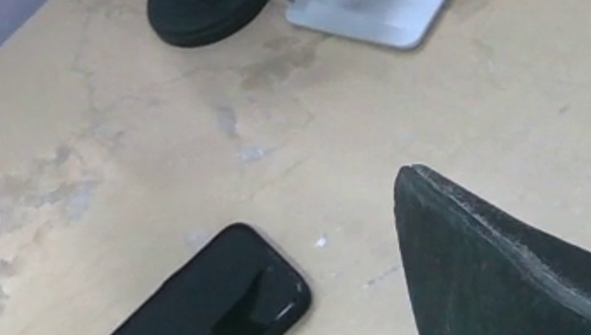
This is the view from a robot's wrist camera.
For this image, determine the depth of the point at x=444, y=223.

Roughly 12.5 cm from the viewpoint.

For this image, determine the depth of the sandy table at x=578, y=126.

Roughly 43.4 cm from the viewpoint.

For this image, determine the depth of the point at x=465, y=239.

Roughly 11.7 cm from the viewpoint.

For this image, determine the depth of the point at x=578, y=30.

Roughly 46.7 cm from the viewpoint.

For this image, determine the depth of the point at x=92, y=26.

Roughly 64.6 cm from the viewpoint.

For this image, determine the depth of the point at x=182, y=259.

Roughly 47.7 cm from the viewpoint.

